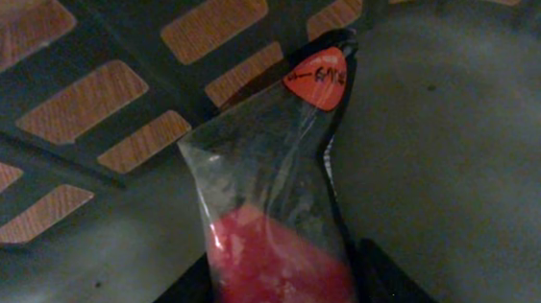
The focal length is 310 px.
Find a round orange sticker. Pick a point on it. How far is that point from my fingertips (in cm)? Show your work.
Where the fingertips would meet: pixel (293, 256), depth ≈ 9.5 cm
Round orange sticker: pixel (316, 80), depth ≈ 8.5 cm
Ahead = object depth − fingertip depth = 8.5 − 9.5 = -1.0 cm
Right of the fingertips ≈ 0.6 cm
Down from the fingertips ≈ -5.2 cm
Distance = √(ahead² + right² + down²) = √((-1.0)² + 0.6² + (-5.2)²) = 5.3 cm
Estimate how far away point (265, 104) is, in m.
0.085
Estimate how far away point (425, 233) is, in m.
0.098
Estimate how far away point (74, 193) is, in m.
0.088
